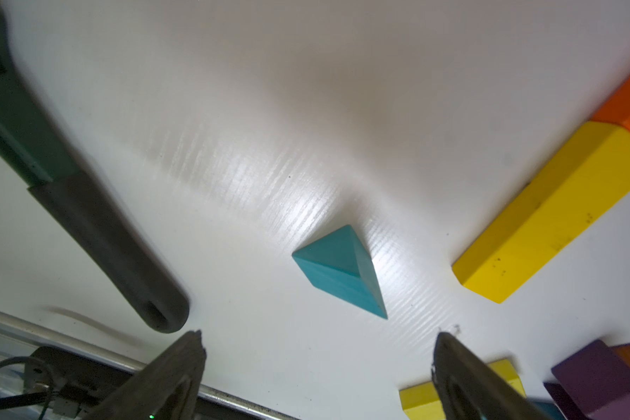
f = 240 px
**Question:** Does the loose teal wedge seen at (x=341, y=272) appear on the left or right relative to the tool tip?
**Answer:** right

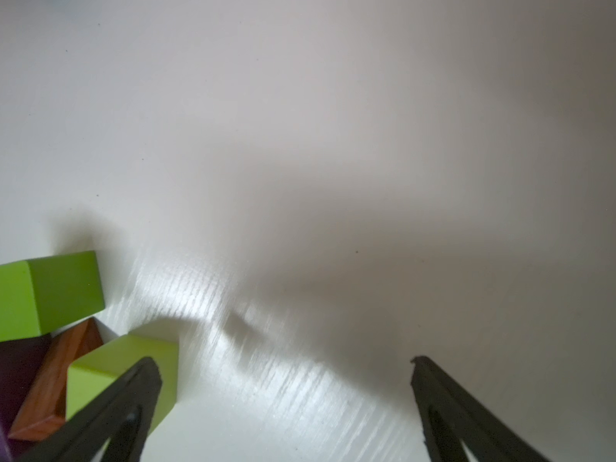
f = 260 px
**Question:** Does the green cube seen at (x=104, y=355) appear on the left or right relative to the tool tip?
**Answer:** left

